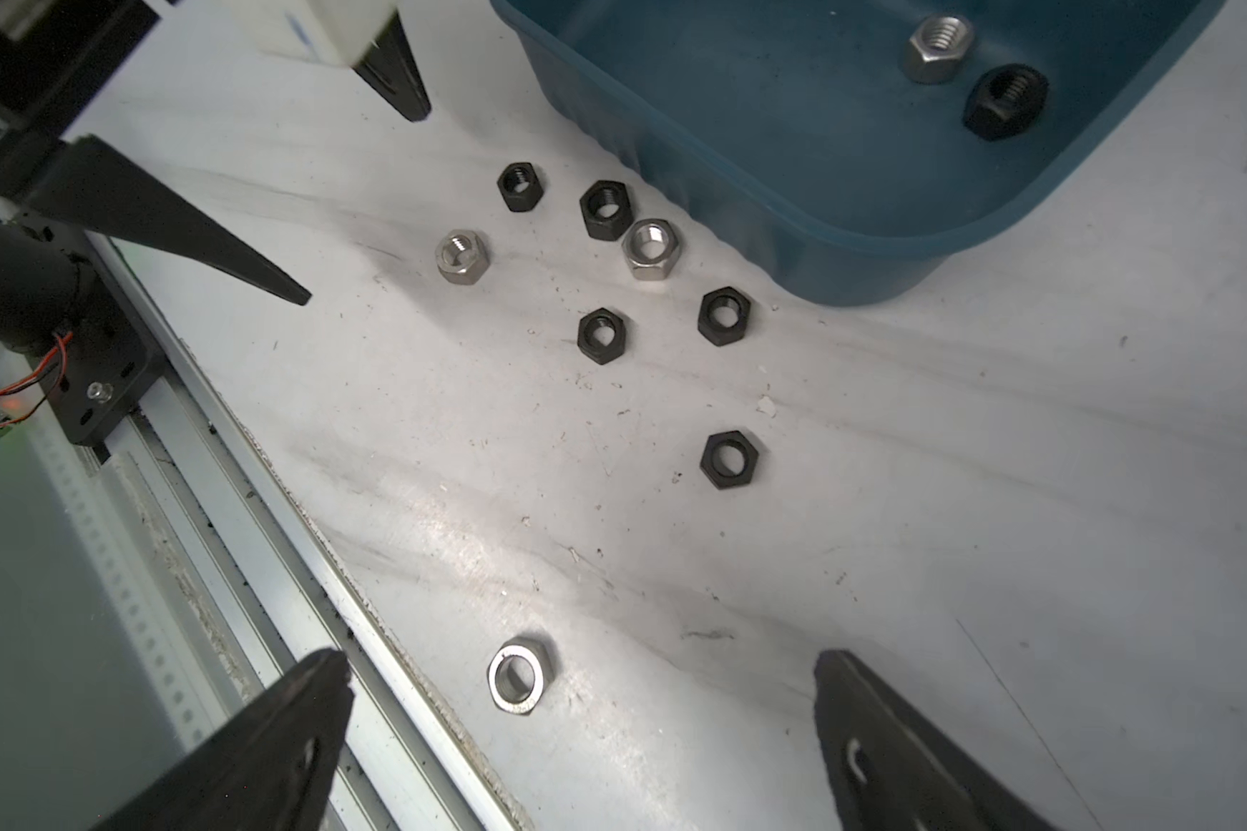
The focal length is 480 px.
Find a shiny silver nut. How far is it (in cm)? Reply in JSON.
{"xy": [940, 42], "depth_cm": 21.9}
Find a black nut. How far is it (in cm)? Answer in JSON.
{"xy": [1007, 99], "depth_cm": 20.2}
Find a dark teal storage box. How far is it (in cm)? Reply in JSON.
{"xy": [735, 81], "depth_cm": 24.5}
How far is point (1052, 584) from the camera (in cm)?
16.9
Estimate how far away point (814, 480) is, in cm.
19.5
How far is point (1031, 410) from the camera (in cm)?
18.3
